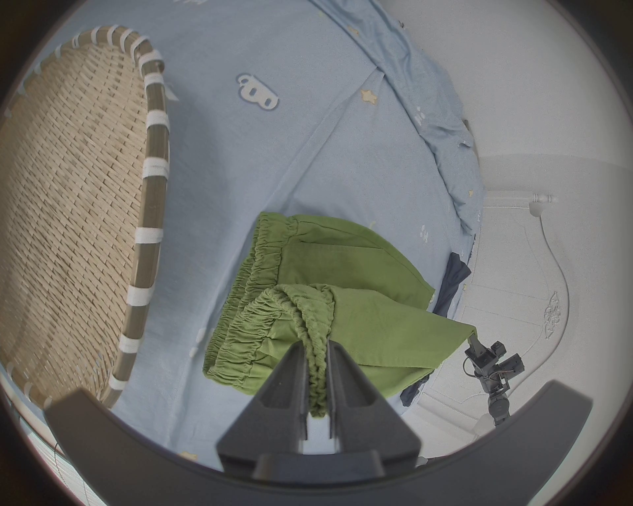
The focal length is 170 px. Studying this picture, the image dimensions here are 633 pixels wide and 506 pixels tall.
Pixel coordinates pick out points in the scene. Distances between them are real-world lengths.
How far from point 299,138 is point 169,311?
210 mm

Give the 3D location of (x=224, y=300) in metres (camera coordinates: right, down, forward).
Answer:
(-0.081, 0.042, 0.139)

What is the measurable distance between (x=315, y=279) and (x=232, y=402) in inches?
7.21

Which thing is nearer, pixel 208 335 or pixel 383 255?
pixel 208 335

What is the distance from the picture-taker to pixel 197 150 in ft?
0.37

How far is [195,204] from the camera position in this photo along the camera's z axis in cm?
12.0

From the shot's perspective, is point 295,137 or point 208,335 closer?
point 208,335

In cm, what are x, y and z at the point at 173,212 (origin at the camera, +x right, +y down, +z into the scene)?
(-11.4, -3.3, 11.1)

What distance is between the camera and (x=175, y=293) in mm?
116

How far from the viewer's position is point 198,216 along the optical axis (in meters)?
0.12

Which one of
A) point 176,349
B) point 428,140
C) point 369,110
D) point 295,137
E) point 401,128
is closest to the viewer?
point 176,349

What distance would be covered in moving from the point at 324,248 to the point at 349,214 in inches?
2.51

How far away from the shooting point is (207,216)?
0.13 m

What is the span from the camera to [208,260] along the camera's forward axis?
130mm

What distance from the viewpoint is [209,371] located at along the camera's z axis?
0.394ft

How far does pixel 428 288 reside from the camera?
1.320 feet

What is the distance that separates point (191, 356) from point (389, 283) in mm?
284

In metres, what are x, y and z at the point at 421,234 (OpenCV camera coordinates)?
(0.237, -0.043, 0.347)

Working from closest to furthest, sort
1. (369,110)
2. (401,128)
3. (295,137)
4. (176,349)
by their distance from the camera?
(176,349) < (295,137) < (369,110) < (401,128)

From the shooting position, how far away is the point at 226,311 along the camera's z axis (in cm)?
13.6

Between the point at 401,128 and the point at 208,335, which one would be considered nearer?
the point at 208,335

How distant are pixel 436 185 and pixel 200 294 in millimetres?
552

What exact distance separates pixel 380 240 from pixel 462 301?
0.95 metres
